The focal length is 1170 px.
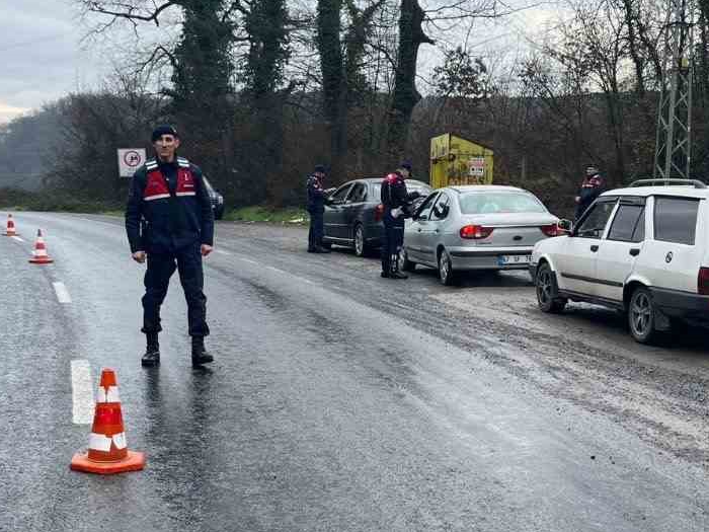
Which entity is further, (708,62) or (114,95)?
(114,95)

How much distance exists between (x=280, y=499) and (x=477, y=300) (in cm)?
1030

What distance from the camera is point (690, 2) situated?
32.3m

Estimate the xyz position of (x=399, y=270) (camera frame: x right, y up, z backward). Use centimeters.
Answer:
(76, -8, -1953)

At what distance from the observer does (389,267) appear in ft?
62.8

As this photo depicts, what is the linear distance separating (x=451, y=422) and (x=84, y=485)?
266 centimetres

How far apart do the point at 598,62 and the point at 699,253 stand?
2089cm

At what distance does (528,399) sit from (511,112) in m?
26.8

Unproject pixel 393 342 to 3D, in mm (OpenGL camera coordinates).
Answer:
(383, -748, -11364)

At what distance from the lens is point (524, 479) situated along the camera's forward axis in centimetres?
625

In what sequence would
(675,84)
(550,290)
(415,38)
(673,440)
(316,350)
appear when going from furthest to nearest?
(415,38) → (675,84) → (550,290) → (316,350) → (673,440)

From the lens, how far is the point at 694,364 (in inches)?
415

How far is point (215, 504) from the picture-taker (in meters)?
5.69

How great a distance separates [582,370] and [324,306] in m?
4.99

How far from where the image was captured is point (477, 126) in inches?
1436

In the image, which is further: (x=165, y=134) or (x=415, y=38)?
(x=415, y=38)

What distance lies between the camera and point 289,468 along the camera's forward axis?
6.38 meters

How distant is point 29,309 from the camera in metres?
13.2

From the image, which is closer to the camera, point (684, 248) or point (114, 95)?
point (684, 248)

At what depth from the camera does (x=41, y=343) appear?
10.7 m

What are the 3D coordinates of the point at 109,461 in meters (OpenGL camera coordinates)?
(-1.32, -1.06, -6.27)

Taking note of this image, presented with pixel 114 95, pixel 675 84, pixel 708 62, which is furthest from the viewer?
pixel 114 95

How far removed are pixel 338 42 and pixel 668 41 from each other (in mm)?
17512
